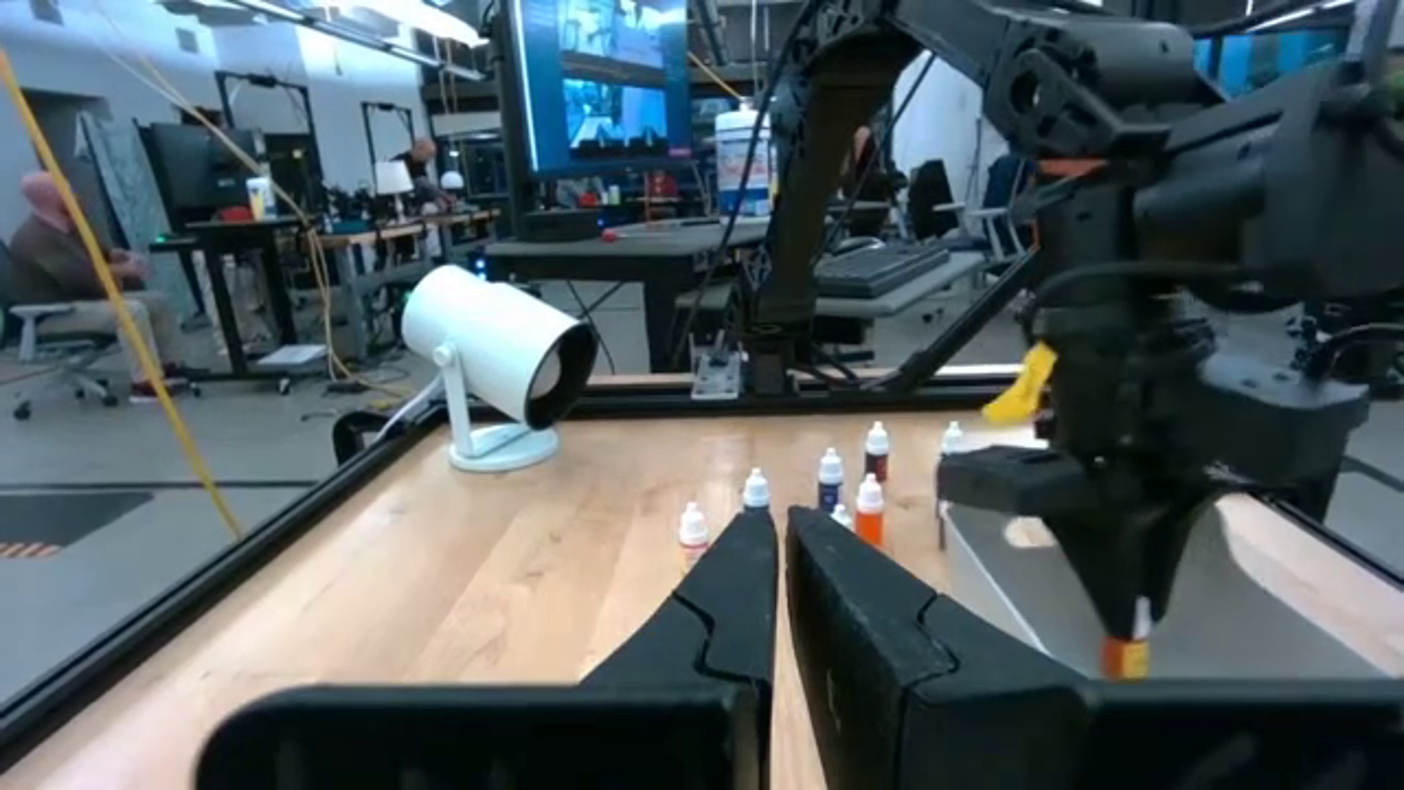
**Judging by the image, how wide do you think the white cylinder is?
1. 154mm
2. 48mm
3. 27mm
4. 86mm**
1.

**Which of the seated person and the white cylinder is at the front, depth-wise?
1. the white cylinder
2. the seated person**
1.

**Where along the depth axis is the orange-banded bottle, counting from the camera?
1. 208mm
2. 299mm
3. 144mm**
2.

